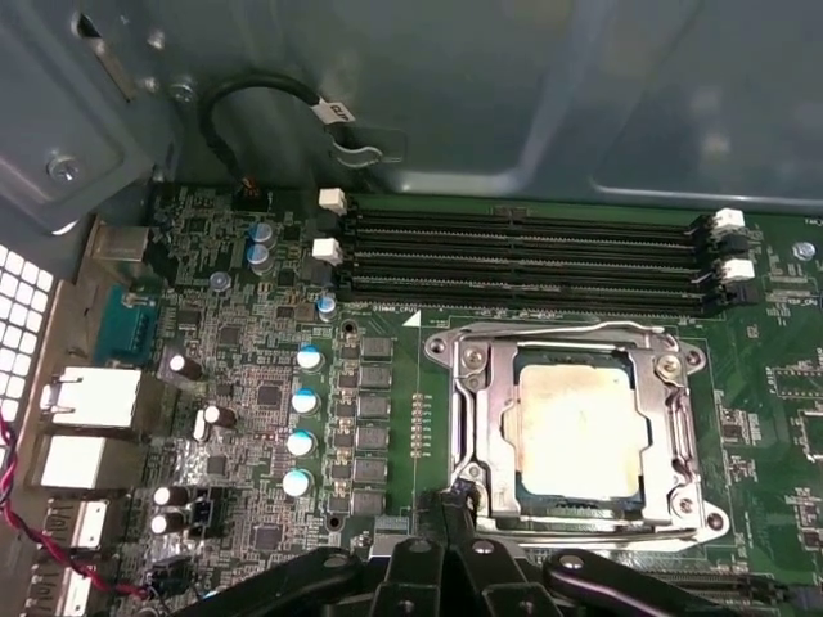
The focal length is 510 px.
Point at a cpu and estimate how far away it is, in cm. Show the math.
Position in the image: (575, 431)
Endpoints: (503, 431), (647, 431)
Size in the image = 647 - 503 = 144 px
Real size ~ 5.0 cm
Depth = focal length * real size / size in the image = 510 * 5.0 / 144 = 17.7 cm
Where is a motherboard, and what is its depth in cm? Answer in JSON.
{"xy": [259, 399], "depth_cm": 17.8}
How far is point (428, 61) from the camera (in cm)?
14.6
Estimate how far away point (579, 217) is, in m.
0.205
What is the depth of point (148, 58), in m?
0.139
